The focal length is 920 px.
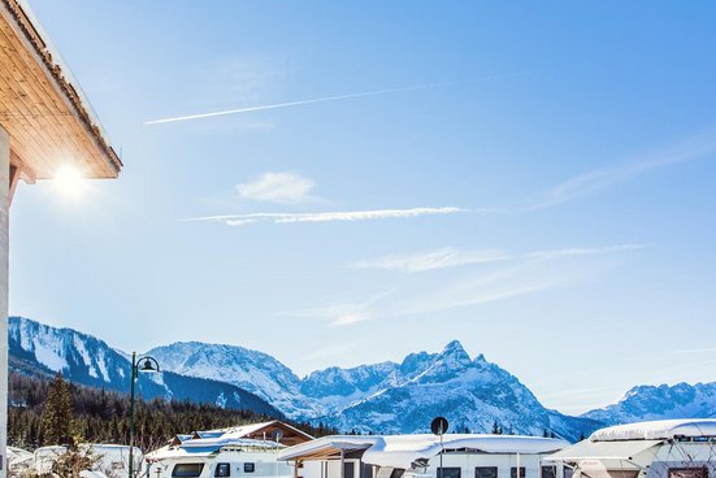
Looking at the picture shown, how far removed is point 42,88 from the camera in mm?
14917

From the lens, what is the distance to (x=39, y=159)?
1891 centimetres

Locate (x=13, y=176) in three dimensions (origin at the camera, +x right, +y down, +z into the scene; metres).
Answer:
(-7.13, -1.31, 18.76)

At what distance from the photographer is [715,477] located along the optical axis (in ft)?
72.4

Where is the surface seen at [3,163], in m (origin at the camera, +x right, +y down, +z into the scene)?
(-6.64, -1.42, 16.95)

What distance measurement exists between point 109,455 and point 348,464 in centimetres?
1778

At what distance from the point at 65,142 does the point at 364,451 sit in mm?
22650

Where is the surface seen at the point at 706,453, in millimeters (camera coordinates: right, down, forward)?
(8294, 5128, 22108)

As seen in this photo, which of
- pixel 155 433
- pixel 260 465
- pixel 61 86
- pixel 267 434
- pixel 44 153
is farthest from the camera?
pixel 155 433

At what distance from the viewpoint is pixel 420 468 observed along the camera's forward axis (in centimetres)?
3384

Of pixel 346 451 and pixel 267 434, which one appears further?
pixel 267 434

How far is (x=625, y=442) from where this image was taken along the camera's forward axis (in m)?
22.7

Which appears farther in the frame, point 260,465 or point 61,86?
point 260,465

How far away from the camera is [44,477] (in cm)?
3238

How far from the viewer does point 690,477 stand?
2190cm

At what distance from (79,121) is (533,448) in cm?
2518

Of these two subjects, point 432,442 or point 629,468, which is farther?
point 432,442

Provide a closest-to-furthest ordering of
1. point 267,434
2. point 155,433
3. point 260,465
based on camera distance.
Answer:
point 260,465
point 267,434
point 155,433

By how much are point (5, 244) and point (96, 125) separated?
9.34 ft

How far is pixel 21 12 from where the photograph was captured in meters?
12.5

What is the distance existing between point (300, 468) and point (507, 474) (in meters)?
14.0

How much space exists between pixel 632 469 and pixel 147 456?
32.2 metres

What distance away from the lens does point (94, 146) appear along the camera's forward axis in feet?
58.0
